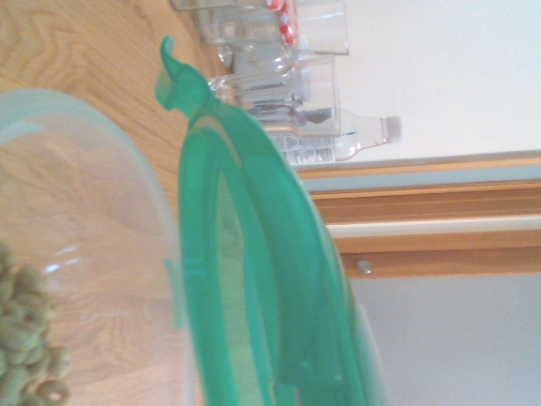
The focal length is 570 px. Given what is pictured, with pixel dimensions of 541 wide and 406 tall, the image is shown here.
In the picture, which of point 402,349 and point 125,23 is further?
point 402,349

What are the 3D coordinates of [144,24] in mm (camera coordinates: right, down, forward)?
(-96, -136, 433)

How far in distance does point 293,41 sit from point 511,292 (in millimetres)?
1879

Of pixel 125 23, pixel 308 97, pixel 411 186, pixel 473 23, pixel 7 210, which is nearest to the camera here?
pixel 7 210

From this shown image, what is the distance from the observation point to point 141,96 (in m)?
0.42

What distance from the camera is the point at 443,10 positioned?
2.707 feet

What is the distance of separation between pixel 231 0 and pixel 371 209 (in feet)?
5.28

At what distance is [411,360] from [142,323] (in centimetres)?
203.6

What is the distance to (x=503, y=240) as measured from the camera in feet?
6.90

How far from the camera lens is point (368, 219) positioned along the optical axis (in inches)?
79.61

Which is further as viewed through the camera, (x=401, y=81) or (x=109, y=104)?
(x=401, y=81)

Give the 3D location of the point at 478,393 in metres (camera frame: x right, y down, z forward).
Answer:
(0.790, 0.723, 2.191)

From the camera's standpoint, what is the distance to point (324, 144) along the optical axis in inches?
26.97

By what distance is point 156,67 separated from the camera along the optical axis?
1.483ft

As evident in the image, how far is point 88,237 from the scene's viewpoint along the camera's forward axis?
352 millimetres

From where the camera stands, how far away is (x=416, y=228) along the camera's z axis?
211.5 cm

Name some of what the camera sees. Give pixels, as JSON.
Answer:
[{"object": "bowl wall", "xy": [89, 210]}, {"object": "lid", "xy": [249, 275]}]

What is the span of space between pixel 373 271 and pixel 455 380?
20.01 inches
